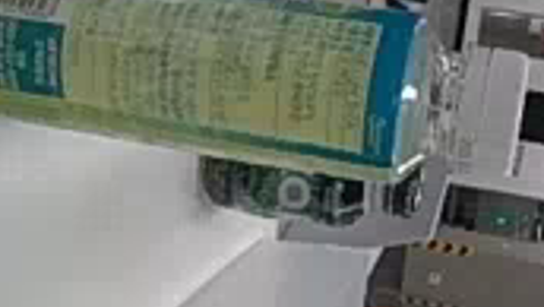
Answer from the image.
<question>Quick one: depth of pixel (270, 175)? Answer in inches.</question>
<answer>~16.6 inches</answer>
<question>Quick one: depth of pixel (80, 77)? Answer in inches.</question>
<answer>~8.8 inches</answer>
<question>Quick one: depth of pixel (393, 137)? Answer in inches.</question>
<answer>~8.3 inches</answer>
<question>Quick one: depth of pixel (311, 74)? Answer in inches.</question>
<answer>~8.4 inches</answer>
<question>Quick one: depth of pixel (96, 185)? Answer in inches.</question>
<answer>~13.1 inches</answer>
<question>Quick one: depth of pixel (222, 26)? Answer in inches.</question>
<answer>~8.6 inches</answer>
